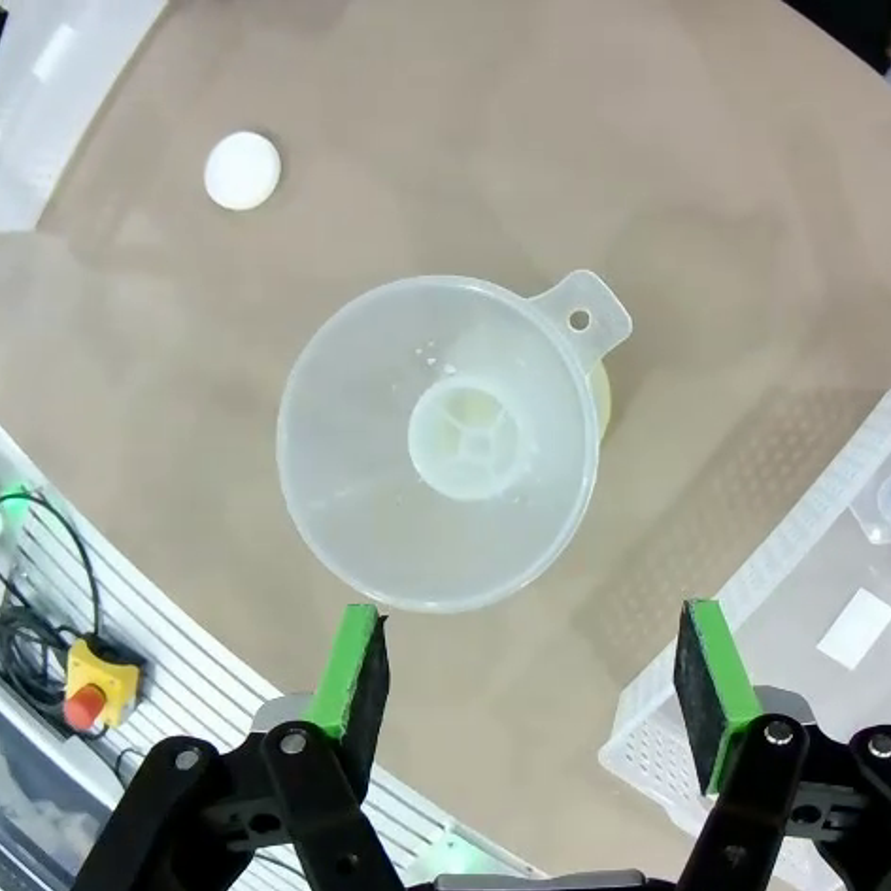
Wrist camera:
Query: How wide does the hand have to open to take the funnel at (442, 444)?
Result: about 3.8 inches
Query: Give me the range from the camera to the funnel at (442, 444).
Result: about 9.9 inches
